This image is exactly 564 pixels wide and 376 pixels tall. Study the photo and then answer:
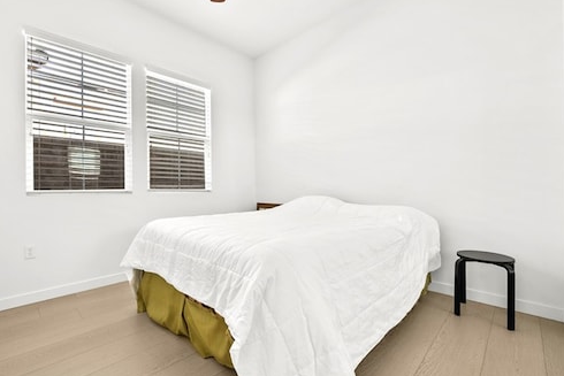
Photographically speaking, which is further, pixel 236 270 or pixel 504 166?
pixel 504 166

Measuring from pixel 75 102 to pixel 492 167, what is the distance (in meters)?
3.49

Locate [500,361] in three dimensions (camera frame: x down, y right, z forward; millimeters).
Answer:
(892, 1103, 1557)

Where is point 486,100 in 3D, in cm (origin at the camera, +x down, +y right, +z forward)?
(-67, 154, 229)

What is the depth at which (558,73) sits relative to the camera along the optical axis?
205 cm

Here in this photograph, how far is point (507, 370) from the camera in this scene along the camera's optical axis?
1479mm

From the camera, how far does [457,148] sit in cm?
241

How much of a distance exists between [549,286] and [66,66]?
4120 millimetres

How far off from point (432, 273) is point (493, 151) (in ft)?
3.62

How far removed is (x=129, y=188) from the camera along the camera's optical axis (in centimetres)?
268

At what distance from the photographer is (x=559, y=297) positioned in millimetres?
2056

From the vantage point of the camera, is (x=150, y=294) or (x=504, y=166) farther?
(x=504, y=166)

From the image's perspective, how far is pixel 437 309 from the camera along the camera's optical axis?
7.22 feet

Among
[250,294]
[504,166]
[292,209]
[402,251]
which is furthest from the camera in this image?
[292,209]

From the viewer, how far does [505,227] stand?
224cm

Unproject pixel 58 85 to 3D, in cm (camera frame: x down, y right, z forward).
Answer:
(-89, -196, 224)

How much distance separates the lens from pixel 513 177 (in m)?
2.20

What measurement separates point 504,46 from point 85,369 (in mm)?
3406

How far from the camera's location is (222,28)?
3266mm

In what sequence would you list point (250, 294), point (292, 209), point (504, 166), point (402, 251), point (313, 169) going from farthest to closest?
1. point (313, 169)
2. point (292, 209)
3. point (504, 166)
4. point (402, 251)
5. point (250, 294)

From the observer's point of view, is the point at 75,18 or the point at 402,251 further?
the point at 75,18

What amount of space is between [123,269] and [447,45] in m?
3.56

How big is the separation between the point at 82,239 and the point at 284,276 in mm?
2202
